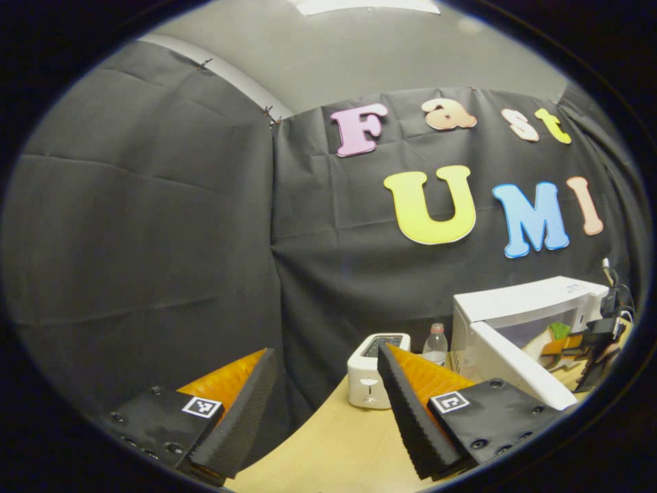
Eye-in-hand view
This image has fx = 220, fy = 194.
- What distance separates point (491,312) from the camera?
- around 365 mm
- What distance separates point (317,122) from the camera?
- around 1009 mm
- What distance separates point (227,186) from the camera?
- around 705 mm
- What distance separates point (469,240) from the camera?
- around 670 mm
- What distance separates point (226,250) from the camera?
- around 660 mm
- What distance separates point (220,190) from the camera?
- around 671 mm
